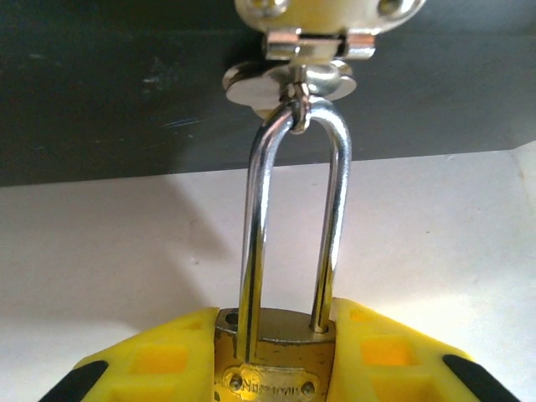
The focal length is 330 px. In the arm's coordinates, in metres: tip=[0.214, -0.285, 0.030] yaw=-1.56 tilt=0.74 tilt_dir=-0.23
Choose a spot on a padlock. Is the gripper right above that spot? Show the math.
Padlock: pixel (276, 347)
Where the gripper would land: (274, 321)
Gap right in the picture ~ -0.004 m
Gap up in the picture ~ -0.003 m
Picture right, in the arm's axes = (cos(yaw), sin(yaw)) = (cos(-1.56), sin(-1.56)) = (0.011, -1.000)
Picture up, in the arm's axes = (-sin(yaw), cos(yaw)) = (1.000, 0.011)
Move = gap right * picture right + gap up * picture up = -0.004 * (0.011, -1.000) + (-0.003) * (1.000, 0.011) = (-0.003, 0.004) m
Goal = tip + move = (0.214, -0.285) + (-0.003, 0.004) = (0.211, -0.281) m
Distance to move = sqrt((-0.003)**2 + 0.004**2) = 0.005 m
Lined up (within 0.02 m)? 0.005 < 0.02, so yes
